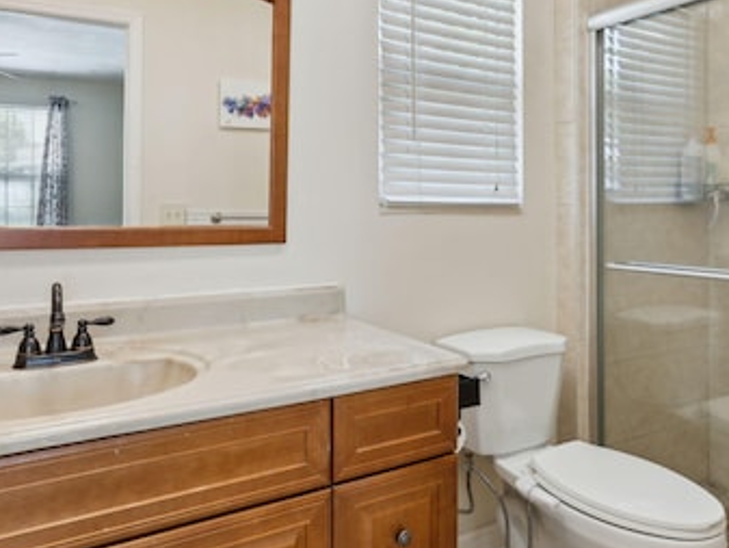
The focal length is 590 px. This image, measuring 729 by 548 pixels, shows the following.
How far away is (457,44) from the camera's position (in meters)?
1.97

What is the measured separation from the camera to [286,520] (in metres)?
1.12

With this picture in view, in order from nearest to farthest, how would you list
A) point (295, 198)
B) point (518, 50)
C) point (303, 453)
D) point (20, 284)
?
point (303, 453) → point (20, 284) → point (295, 198) → point (518, 50)

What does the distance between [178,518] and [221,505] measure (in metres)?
0.08

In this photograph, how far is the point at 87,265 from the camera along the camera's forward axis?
4.70 feet

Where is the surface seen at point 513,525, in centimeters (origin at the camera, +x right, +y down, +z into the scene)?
(47, 80, 198)

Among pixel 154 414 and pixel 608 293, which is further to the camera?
pixel 608 293

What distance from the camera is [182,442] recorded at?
1.00 metres

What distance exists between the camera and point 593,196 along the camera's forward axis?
7.30 feet

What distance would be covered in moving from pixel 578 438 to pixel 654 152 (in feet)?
3.56

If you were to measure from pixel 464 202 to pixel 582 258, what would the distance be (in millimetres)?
531

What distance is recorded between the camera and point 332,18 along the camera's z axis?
5.67 feet

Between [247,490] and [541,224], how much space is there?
61.6 inches

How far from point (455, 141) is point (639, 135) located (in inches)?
28.6

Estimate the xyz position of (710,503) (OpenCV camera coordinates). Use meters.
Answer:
(0.86, 0.57, 1.57)

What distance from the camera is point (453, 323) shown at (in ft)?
6.70

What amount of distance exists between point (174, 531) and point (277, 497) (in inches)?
7.6

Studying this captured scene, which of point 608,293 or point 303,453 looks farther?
point 608,293

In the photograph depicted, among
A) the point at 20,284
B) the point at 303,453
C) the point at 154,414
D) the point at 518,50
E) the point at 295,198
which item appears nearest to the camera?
the point at 154,414

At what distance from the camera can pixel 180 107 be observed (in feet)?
4.96

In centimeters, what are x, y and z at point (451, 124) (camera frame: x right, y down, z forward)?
(29, -51, 199)

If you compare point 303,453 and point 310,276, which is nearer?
point 303,453

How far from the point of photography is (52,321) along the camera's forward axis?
129 centimetres
